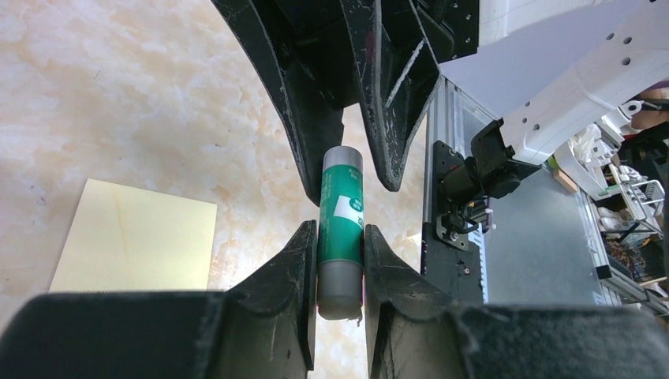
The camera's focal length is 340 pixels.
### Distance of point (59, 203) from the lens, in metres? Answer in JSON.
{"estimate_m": 0.271}

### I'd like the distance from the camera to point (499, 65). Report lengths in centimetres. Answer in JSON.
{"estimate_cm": 70.6}

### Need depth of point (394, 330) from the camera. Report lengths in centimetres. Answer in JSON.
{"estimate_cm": 6.2}

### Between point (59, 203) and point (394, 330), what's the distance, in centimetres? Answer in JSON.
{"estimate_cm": 31.5}

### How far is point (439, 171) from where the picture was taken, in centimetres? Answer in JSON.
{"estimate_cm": 57.3}

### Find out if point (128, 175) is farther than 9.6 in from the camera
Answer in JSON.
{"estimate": true}

